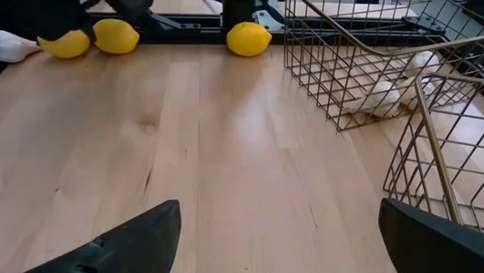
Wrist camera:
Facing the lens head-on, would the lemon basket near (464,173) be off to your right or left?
left

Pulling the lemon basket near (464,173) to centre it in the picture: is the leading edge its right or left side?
left

